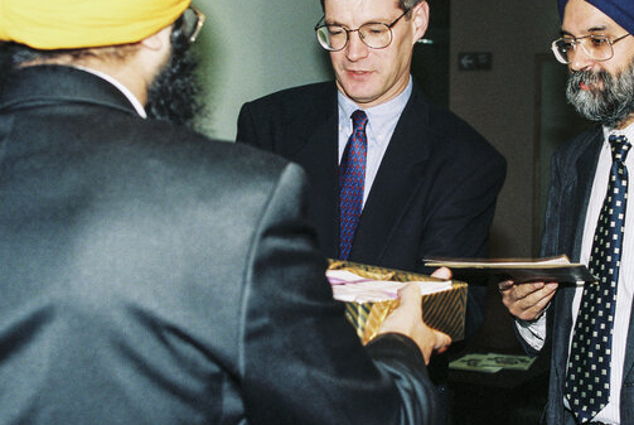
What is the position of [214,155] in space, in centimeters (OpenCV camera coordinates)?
(-11, -6, 94)

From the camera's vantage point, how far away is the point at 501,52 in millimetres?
9021

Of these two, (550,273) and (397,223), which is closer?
(550,273)

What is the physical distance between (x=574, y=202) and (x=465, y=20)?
7363mm

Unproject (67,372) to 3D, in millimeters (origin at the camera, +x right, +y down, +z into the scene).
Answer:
(-263, 169, 920)

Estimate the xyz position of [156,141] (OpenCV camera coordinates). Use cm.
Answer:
(-18, -8, 94)

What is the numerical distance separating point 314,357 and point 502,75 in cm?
850

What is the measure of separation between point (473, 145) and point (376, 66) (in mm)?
332

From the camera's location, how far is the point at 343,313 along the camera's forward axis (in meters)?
1.02

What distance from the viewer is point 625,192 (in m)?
1.98

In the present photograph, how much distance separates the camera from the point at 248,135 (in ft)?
7.56

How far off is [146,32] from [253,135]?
4.25 feet

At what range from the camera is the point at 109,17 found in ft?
3.13

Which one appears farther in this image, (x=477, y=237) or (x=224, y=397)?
(x=477, y=237)

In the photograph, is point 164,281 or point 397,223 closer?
point 164,281

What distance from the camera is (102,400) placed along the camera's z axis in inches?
36.6

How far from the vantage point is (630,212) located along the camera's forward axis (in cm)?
198

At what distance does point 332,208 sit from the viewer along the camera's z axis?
6.99 ft

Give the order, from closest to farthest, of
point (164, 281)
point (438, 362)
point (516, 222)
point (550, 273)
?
point (164, 281) → point (550, 273) → point (438, 362) → point (516, 222)

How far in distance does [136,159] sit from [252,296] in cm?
19

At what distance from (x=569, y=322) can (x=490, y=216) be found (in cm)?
34

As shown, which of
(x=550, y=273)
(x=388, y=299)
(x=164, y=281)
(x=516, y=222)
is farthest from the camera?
(x=516, y=222)

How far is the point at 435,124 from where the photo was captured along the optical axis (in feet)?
7.27
